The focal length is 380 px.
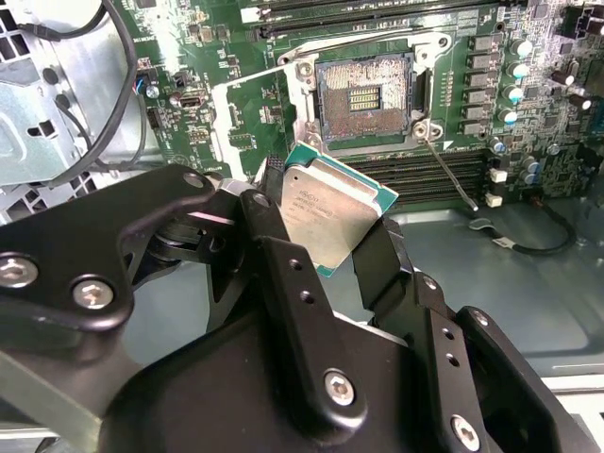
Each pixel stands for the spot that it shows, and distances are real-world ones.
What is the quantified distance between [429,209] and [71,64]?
0.881 feet

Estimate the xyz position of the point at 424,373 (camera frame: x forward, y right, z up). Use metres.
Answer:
(0.082, 0.027, -0.033)

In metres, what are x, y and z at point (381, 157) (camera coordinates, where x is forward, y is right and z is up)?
(0.261, 0.057, 0.046)

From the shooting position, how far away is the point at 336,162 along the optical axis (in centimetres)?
14.4

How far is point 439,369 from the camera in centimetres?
8.1

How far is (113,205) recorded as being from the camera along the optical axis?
0.085m

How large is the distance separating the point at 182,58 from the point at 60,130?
87mm

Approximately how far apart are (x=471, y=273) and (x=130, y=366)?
0.219 meters

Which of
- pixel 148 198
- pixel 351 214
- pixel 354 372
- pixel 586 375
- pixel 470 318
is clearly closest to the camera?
pixel 354 372

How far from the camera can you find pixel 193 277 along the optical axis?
0.853 ft

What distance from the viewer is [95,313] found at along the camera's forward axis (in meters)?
0.062

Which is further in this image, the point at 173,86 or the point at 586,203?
the point at 586,203

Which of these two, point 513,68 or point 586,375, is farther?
point 513,68

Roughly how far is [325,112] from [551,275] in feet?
0.561

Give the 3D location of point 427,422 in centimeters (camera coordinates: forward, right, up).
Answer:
(7.0, 2.4, -3.8)

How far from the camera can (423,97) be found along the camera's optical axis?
0.236m

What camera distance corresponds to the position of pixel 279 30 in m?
0.215

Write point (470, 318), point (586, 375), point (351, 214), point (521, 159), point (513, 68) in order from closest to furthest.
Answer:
point (470, 318)
point (351, 214)
point (586, 375)
point (513, 68)
point (521, 159)

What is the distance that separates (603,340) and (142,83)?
0.285m

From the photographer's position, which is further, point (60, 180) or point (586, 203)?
point (586, 203)

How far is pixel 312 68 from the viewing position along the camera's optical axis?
0.224 m

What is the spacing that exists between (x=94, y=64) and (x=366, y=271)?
8.74 inches

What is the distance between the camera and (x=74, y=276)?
65 millimetres
